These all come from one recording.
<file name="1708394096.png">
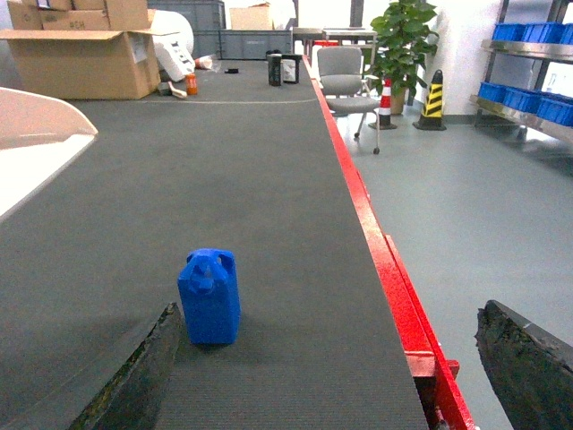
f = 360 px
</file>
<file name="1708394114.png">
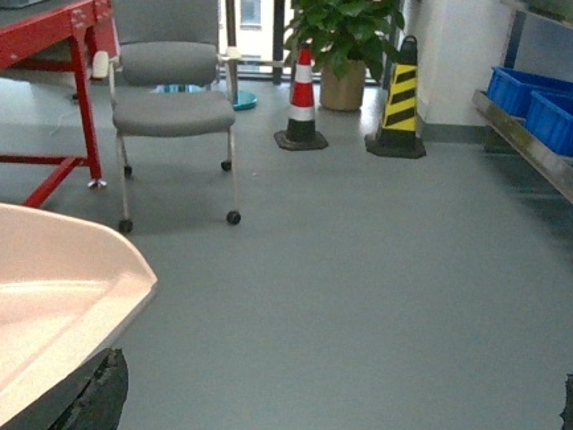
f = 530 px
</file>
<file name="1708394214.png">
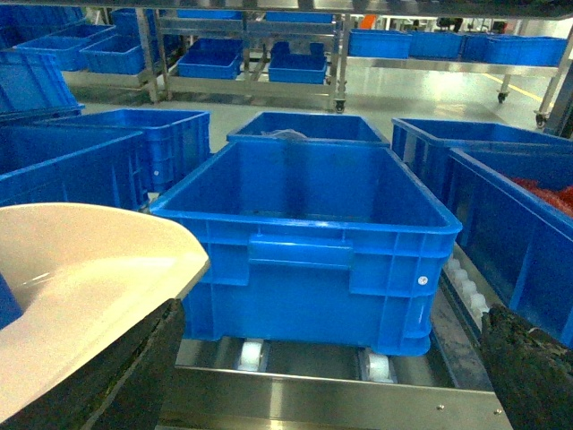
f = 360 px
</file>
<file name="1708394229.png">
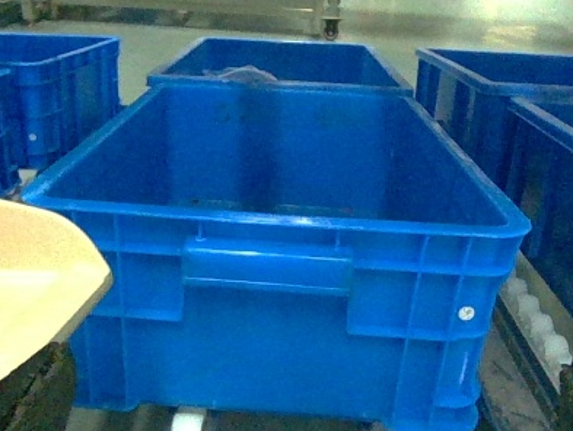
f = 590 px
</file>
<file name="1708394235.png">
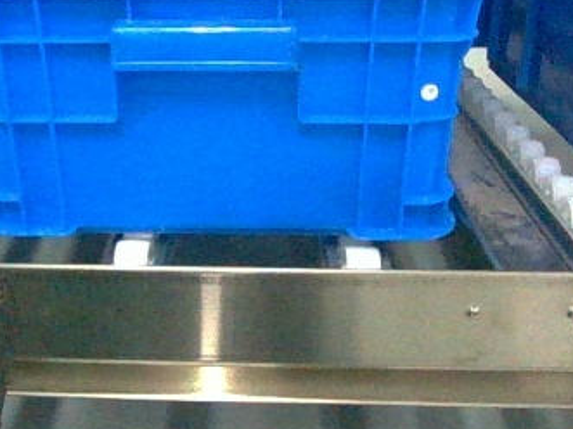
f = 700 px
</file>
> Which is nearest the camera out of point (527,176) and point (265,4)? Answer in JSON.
{"result": "point (265,4)"}
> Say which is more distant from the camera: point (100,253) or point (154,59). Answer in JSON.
{"result": "point (100,253)"}
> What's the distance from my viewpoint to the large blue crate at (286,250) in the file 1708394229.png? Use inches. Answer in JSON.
{"result_in": 13.8}
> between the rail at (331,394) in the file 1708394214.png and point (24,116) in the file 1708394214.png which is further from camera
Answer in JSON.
{"result": "point (24,116) in the file 1708394214.png"}
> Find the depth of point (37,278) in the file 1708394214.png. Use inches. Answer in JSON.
{"result_in": 11.2}
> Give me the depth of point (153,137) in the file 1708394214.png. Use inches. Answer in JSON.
{"result_in": 32.1}
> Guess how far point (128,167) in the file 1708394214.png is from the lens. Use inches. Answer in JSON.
{"result_in": 29.4}
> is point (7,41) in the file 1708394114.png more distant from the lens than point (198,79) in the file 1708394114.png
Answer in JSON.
{"result": false}
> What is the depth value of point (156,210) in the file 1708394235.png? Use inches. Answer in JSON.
{"result_in": 17.3}
